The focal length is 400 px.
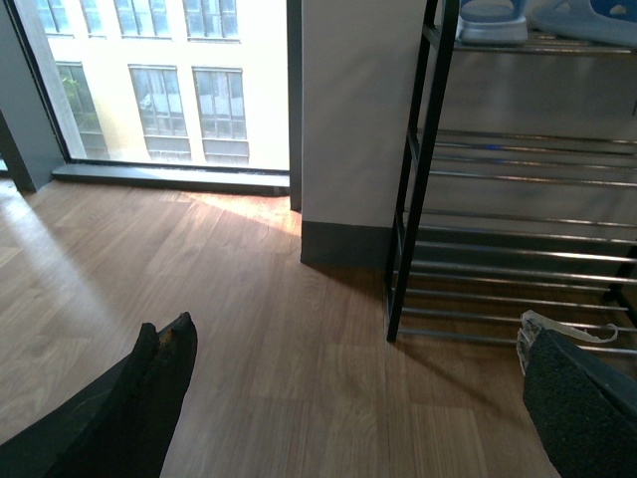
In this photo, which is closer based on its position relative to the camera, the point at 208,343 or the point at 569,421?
the point at 569,421

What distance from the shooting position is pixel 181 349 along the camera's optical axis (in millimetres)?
88

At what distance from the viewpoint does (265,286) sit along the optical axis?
2.988ft

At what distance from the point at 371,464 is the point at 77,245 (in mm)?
899

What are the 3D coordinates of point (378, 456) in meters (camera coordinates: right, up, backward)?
(0.093, -0.325, -0.607)

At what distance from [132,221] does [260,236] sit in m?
0.382

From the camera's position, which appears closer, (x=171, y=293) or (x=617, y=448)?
(x=617, y=448)

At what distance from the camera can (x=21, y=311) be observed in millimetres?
831

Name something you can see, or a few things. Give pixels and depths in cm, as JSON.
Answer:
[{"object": "rack", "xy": [423, 149], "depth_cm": 53.6}]

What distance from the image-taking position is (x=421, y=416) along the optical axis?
2.155ft

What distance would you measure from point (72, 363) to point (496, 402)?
76.7 cm

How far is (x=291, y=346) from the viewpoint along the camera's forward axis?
2.526ft

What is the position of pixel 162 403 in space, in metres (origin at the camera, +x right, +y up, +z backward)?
(-0.032, -0.032, -0.080)

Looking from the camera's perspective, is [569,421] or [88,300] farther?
[88,300]

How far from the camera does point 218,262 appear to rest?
3.213 ft

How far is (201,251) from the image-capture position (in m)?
1.019

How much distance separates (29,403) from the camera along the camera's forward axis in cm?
67.4

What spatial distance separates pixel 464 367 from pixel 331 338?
253 millimetres
